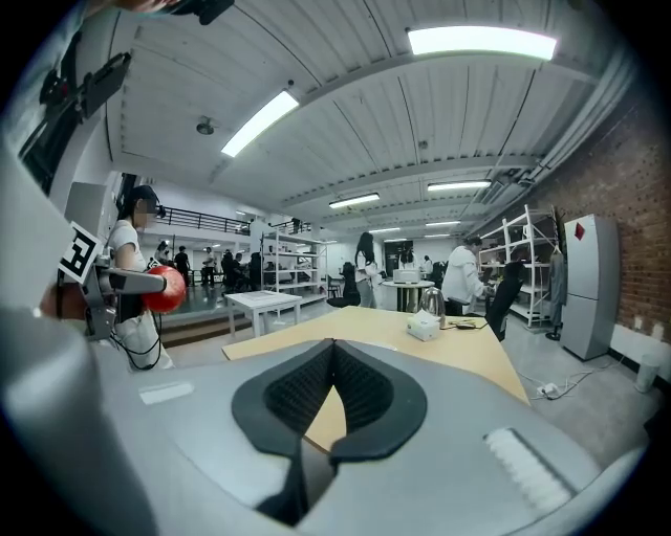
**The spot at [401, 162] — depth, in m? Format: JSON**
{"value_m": 2.35}

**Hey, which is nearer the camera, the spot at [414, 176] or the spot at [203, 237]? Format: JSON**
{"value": "spot at [414, 176]"}

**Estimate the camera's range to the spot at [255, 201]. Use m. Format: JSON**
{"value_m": 3.60}

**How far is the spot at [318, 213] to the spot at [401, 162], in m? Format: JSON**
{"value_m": 3.08}

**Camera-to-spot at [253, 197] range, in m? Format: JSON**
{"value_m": 3.47}

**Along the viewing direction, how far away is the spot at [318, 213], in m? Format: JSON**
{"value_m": 4.91}

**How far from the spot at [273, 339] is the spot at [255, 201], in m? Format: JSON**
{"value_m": 3.92}

